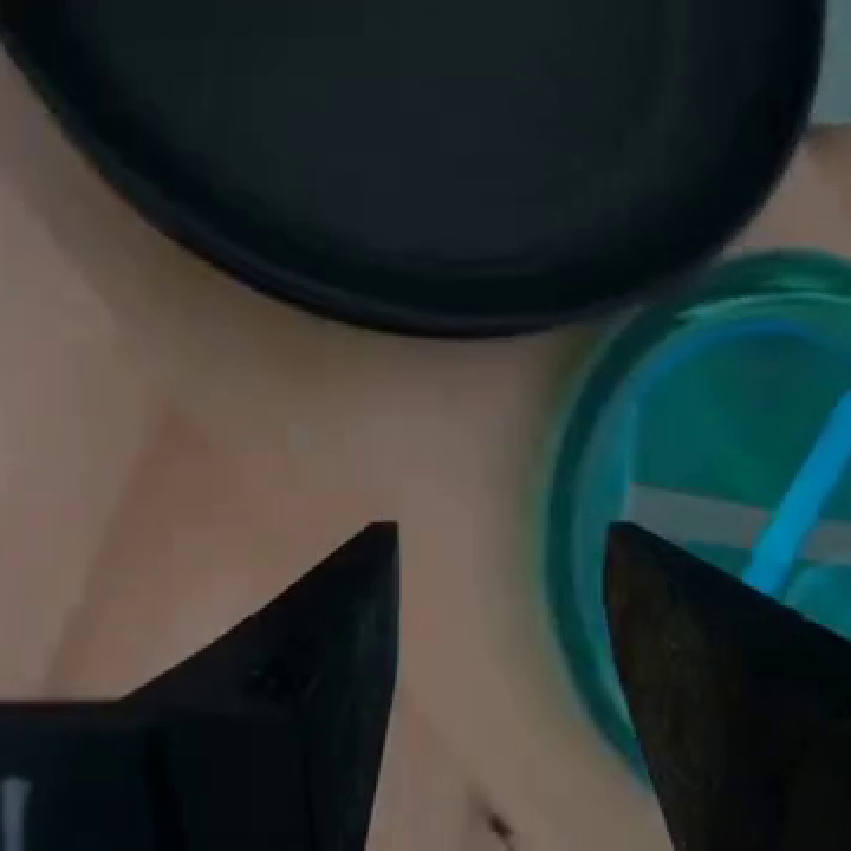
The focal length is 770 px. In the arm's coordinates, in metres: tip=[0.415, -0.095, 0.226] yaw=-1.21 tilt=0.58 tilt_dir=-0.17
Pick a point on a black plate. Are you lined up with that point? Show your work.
Black plate: pixel (417, 143)
Going straight down, the gripper lands at: (301, 552)
Error right in the image ≈ 0.003 m
Error up in the image ≈ 0.099 m
Image right, in the arm's axes = (cos(yaw), sin(yaw)) = (cos(-1.21), sin(-1.21)) = (0.353, -0.936)
Image up, in the arm's axes = (-sin(yaw), cos(yaw)) = (0.936, 0.353)
Move = error right · image right + error up · image up = 0.003 · (0.353, -0.936) + 0.099 · (0.936, 0.353) = (0.094, 0.032) m
Goal = tip + move = (0.415, -0.095) + (0.094, 0.032) = (0.509, -0.063) m
Distance to move = √(0.094² + 0.032²) = 0.099 m
Lined up (within 0.02 m)? 0.099 ≥ 0.02, so no
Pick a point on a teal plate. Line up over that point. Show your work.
Teal plate: pixel (795, 509)
Going straight down, the gripper lands at: (301, 552)
Error right in the image ≈ 0.121 m
Error up in the image ≈ 0.012 m
Image right, in the arm's axes = (cos(yaw), sin(yaw)) = (cos(-1.21), sin(-1.21)) = (0.353, -0.936)
Image up, in the arm's axes = (-sin(yaw), cos(yaw)) = (0.936, 0.353)
Move = error right · image right + error up · image up = 0.121 · (0.353, -0.936) + 0.012 · (0.936, 0.353) = (0.054, -0.109) m
Goal = tip + move = (0.415, -0.095) + (0.054, -0.109) = (0.469, -0.204) m
Distance to move = √(0.054² + (-0.109)²) = 0.122 m
Lined up already (within 0.02 m)? 0.122 ≥ 0.02, so no
